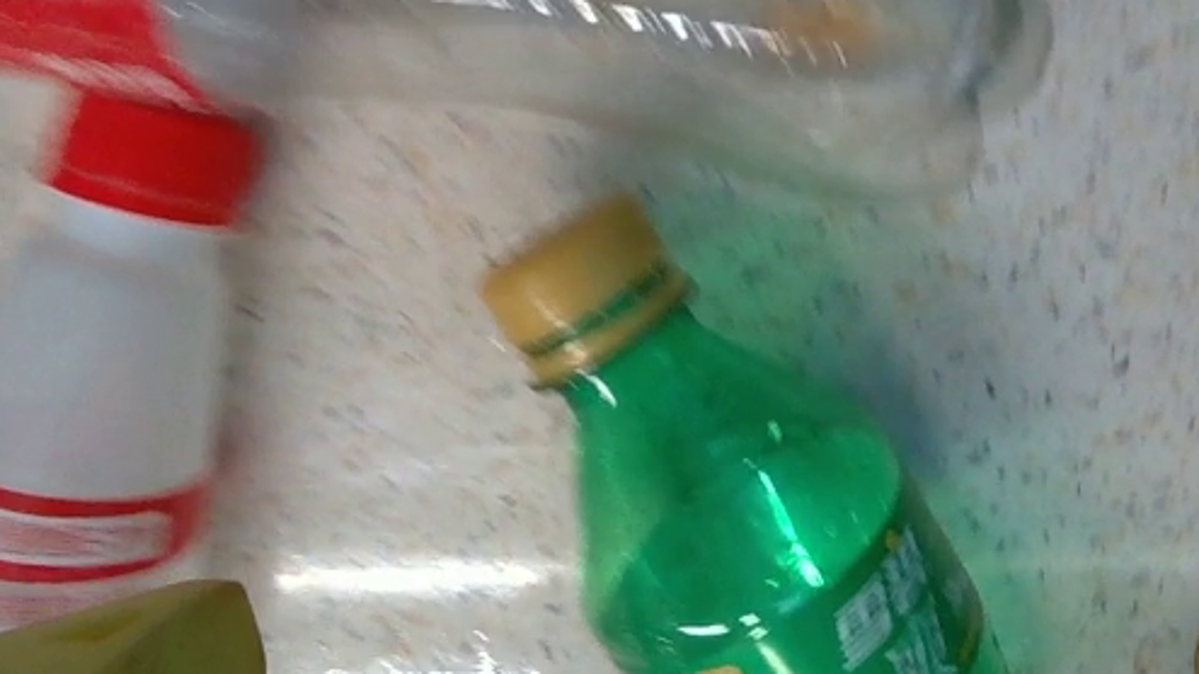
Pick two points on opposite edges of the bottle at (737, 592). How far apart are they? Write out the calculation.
True size ≈ 5.6 cm
Endpoints: (618, 665), (913, 487)
Size in the image = √((913 − 618)² + (665 − 487)²) = 345 px
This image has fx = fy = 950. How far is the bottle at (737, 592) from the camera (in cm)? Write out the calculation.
Distance = focal length × true size ÷ size in the image = 950 × 5.6 ÷ 345 = 15.4 cm
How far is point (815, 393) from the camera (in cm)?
16.6
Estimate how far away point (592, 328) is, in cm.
15.0
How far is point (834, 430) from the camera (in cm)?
15.8
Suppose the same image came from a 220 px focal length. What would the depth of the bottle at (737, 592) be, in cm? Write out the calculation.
Distance = focal length × true size ÷ size in the image = 220 × 5.6 ÷ 345 = 3.6 cm
